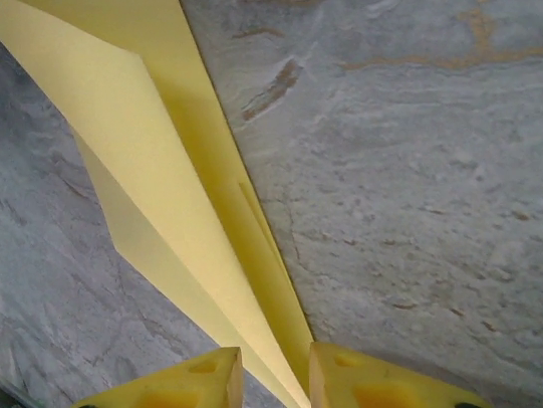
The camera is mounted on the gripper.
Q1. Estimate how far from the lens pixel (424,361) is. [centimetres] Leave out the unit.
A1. 9.8

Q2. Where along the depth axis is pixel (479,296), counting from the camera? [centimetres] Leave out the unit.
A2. 8.6

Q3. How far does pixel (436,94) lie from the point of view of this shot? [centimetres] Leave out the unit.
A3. 8.3

